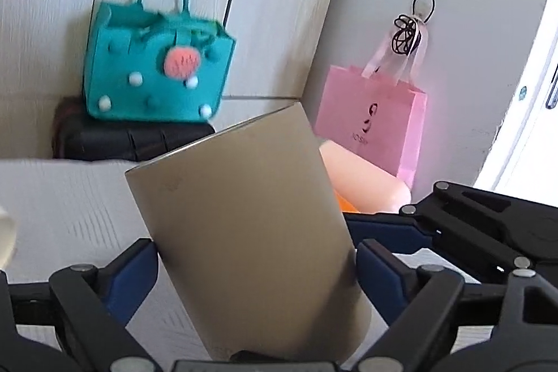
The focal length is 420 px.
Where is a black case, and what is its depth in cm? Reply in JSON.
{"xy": [80, 136], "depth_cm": 78.1}
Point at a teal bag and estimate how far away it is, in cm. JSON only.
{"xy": [158, 67], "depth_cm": 79.7}
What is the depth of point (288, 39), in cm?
119.5
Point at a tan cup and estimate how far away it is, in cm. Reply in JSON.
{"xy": [240, 210], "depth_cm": 12.4}
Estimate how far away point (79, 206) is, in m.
0.31
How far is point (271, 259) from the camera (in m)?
0.13
